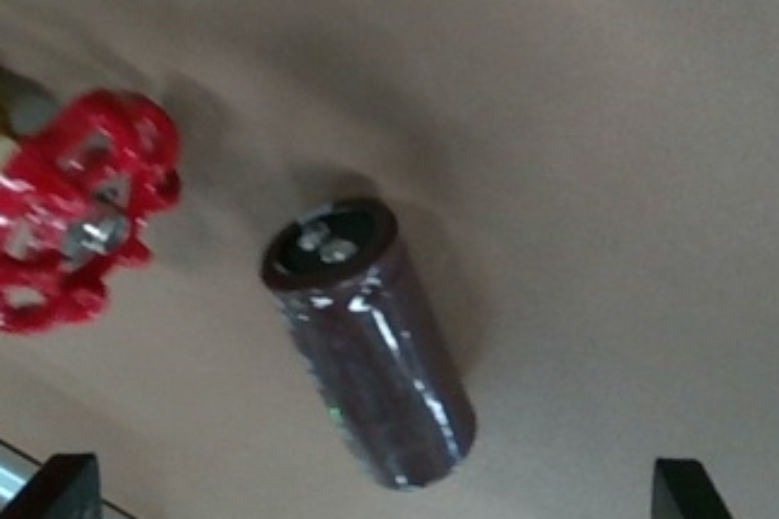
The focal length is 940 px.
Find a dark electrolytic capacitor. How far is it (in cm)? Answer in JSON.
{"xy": [372, 343], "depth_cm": 18.5}
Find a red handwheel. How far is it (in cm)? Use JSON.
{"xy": [39, 208], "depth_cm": 16.0}
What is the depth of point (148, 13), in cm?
18.2
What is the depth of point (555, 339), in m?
0.214
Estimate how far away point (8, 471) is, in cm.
27.1
